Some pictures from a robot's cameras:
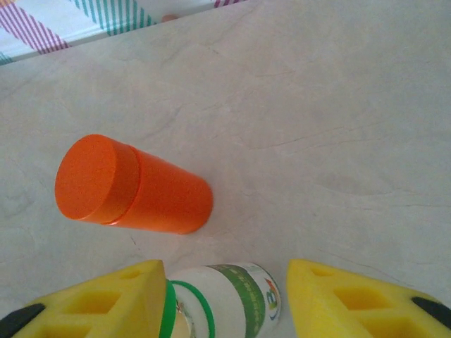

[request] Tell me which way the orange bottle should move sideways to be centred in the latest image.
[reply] right
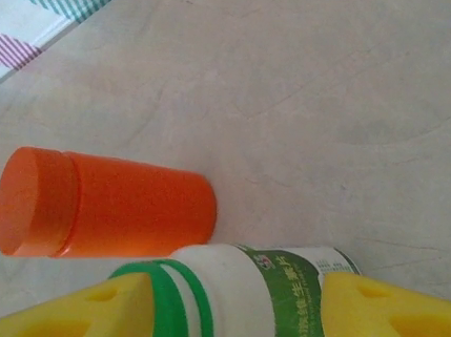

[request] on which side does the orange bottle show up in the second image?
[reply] left
